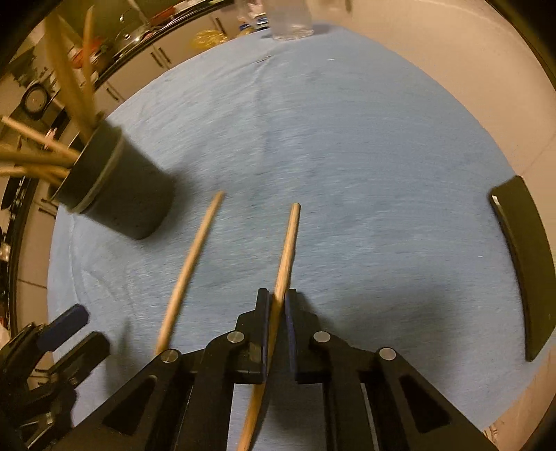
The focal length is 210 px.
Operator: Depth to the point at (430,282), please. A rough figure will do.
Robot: Approx. 110 mm.
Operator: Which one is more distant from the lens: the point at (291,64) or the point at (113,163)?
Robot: The point at (291,64).
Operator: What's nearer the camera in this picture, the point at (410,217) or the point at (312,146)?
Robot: The point at (410,217).
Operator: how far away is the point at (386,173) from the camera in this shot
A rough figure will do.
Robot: Approx. 140 mm.
